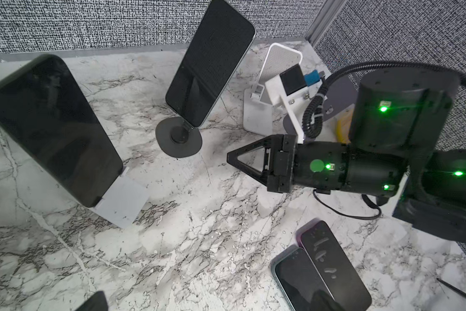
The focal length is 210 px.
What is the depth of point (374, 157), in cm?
23.2
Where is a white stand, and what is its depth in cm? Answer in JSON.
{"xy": [122, 200], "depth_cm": 31.1}
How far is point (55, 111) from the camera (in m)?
0.19
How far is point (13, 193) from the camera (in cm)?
28.4
